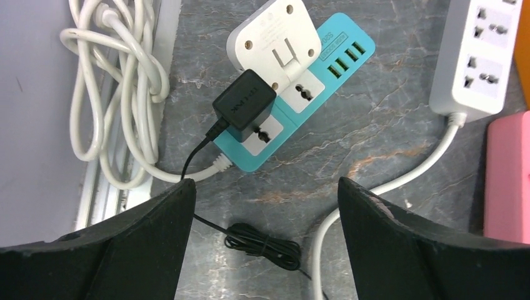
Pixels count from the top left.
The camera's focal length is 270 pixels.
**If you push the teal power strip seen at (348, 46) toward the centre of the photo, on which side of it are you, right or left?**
right

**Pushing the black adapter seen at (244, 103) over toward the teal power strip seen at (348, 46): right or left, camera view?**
right

